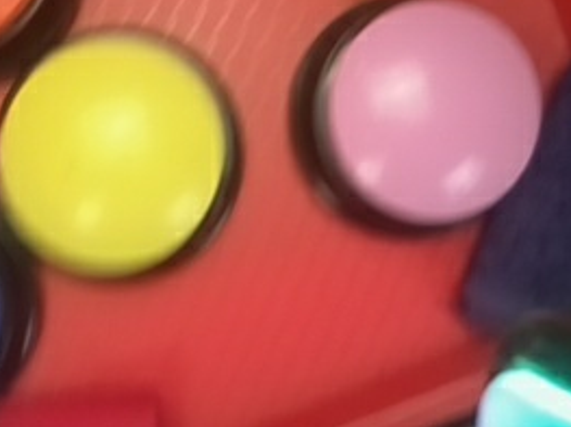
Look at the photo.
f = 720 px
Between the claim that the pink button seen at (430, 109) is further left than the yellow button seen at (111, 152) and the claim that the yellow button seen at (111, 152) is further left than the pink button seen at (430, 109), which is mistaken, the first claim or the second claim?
the first claim
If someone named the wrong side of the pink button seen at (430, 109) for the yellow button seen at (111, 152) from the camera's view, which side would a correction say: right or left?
left
